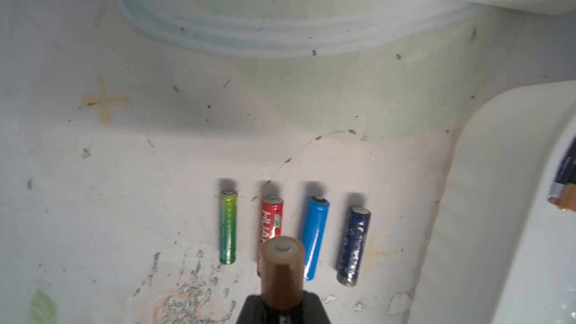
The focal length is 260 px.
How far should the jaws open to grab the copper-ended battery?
Approx. 1.4 cm.
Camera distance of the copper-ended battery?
Approx. 8.0 cm.
